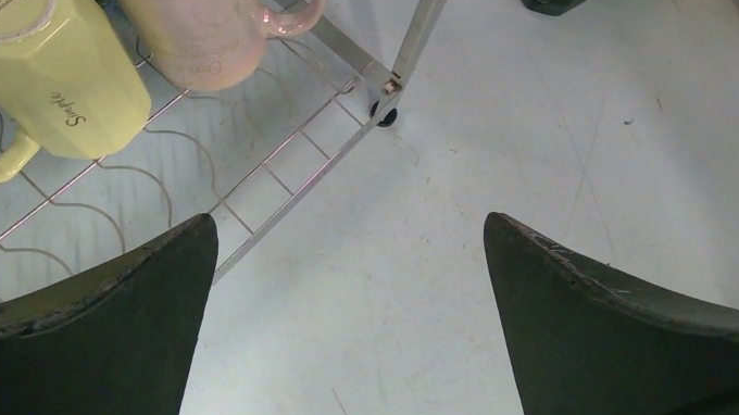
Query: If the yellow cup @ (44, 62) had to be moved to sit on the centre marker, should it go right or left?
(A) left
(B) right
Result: (B) right
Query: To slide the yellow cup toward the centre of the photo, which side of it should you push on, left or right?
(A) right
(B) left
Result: (B) left
